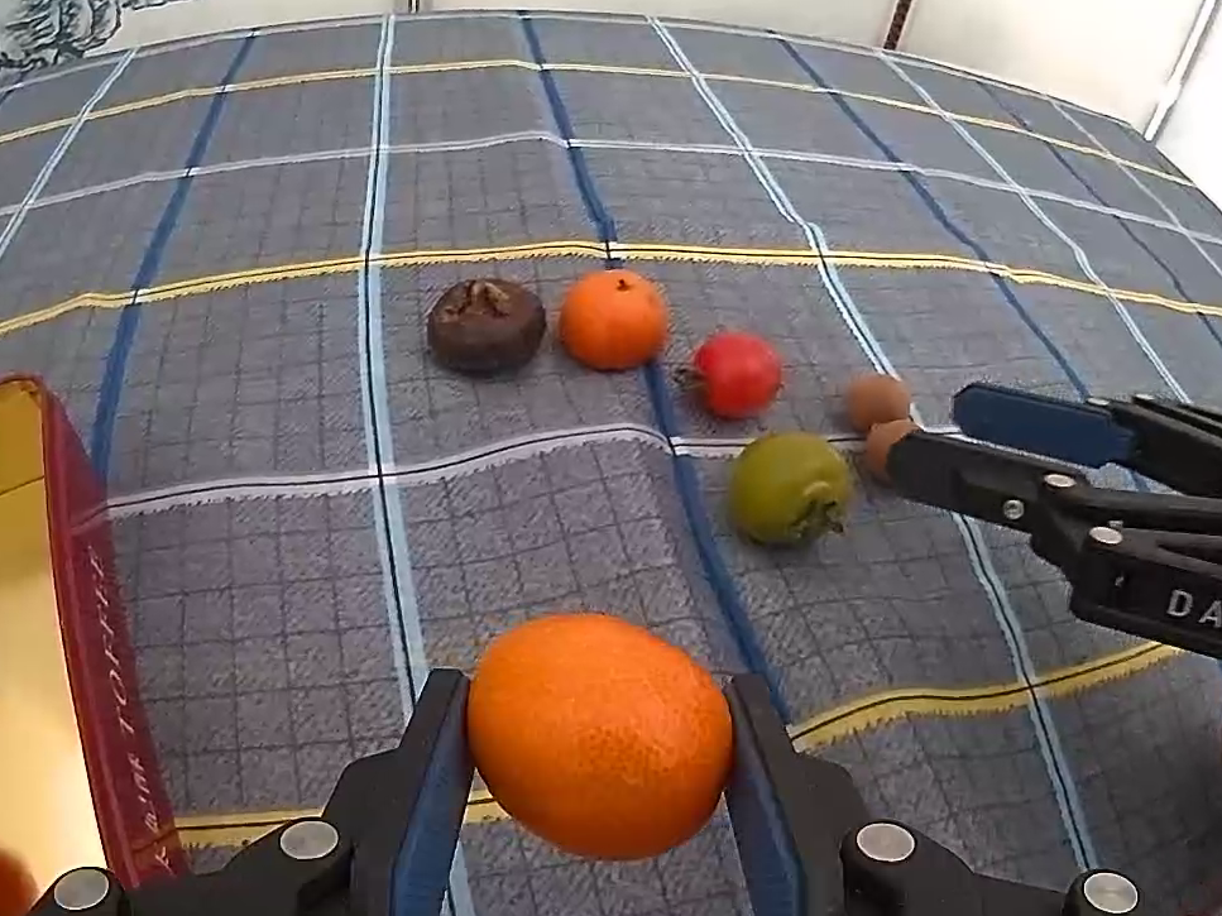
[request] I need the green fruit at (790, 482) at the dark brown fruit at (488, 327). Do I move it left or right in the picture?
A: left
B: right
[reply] A
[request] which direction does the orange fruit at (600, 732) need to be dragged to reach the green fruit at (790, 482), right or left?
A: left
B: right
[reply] B
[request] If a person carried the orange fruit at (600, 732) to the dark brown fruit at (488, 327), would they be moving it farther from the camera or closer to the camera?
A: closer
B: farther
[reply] B
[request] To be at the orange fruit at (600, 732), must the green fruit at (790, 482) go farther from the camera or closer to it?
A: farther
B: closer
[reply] B
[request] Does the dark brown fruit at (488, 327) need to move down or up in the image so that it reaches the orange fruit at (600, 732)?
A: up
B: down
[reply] B
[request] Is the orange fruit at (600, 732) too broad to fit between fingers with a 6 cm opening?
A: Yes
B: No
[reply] B
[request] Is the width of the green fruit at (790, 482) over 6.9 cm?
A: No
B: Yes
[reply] A
